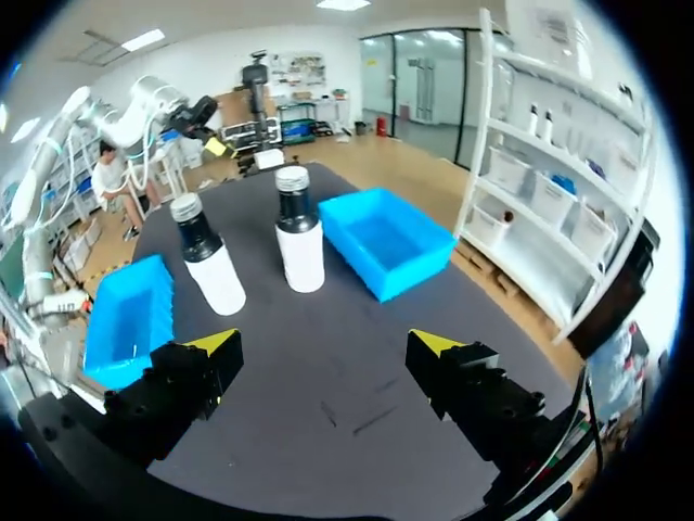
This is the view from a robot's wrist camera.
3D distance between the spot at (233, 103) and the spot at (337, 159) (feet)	6.9
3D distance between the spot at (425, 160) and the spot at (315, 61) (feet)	9.5
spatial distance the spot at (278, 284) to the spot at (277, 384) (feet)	0.6
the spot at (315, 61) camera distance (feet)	10.7
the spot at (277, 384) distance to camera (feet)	0.9
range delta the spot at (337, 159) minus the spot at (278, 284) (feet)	8.6
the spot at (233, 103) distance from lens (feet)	9.8
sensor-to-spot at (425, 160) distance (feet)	10.0
